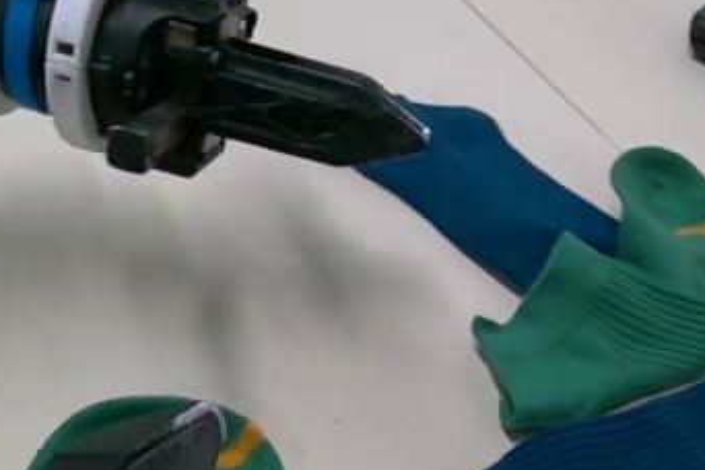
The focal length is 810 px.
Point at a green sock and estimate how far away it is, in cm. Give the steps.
Position in the image: (609, 330)
Edges: (554, 249), (681, 382)
Size in the image = √((681 - 554)² + (382 - 249)²) = 184 px
Physical size ≈ 6.9 cm
Depth = focal length × physical size / size in the image = 810 × 6.9 / 184 = 30.4 cm
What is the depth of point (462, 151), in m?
0.41
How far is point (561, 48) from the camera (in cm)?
54.3
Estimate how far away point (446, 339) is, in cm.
30.6
